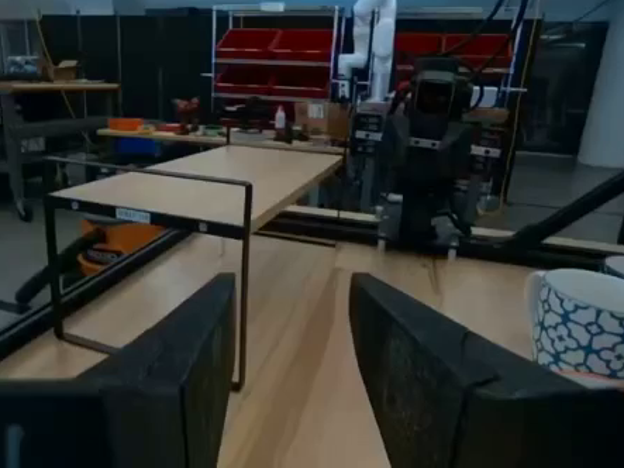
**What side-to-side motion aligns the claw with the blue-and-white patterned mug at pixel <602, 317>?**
240 mm to the right

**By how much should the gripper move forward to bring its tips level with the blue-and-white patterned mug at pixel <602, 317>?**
approx. 190 mm

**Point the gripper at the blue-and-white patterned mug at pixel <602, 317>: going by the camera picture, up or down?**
down

